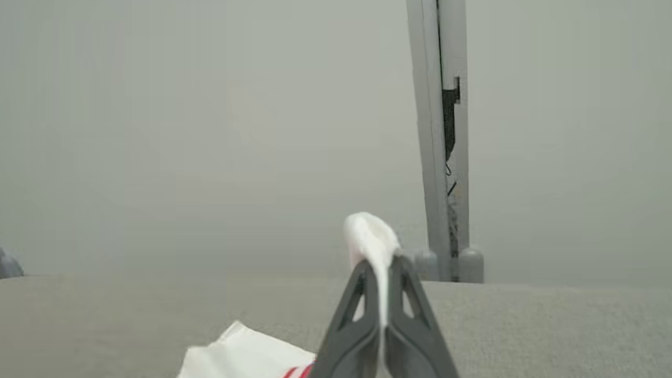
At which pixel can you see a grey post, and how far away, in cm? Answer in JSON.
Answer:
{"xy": [433, 100], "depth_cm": 53.3}

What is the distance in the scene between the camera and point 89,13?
65.0 cm

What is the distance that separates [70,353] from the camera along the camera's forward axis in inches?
13.75

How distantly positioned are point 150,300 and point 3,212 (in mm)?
696

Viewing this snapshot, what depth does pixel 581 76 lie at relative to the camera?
0.462 m

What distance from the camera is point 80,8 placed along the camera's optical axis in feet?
2.140

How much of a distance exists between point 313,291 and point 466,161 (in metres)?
0.308

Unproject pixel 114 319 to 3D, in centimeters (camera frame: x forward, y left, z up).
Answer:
(39.5, 22.0, -13.0)

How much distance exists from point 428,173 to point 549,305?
1.008 feet

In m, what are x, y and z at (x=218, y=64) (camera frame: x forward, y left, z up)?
(0.613, 0.170, 0.181)

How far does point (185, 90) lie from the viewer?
645 millimetres

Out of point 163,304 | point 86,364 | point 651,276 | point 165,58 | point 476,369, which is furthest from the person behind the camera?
point 165,58

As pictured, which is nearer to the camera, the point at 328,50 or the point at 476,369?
the point at 476,369

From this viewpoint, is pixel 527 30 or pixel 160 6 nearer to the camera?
pixel 527 30

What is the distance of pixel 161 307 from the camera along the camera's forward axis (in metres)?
0.401

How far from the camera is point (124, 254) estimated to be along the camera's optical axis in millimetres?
816

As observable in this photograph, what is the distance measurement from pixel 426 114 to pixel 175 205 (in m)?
0.471

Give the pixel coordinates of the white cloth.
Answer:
(371,239)

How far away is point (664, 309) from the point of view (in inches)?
9.84
